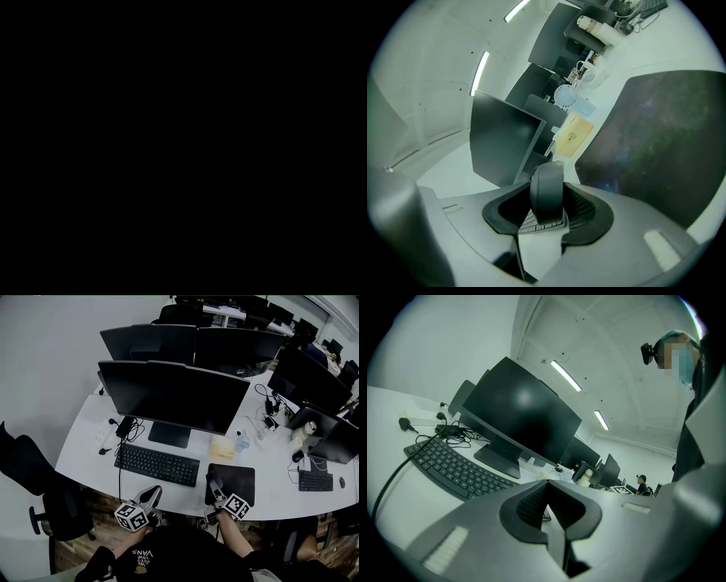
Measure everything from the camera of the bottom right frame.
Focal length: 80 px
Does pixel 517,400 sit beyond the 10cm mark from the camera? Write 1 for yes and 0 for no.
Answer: 1
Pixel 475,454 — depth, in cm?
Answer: I'd say 26.4cm.
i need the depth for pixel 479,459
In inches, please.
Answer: I'd say 10.2in.
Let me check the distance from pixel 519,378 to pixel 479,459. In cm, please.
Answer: Just about 37.0cm.
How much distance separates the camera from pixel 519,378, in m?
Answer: Looks like 0.321m.
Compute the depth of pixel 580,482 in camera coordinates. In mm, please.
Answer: Estimated at 768mm.
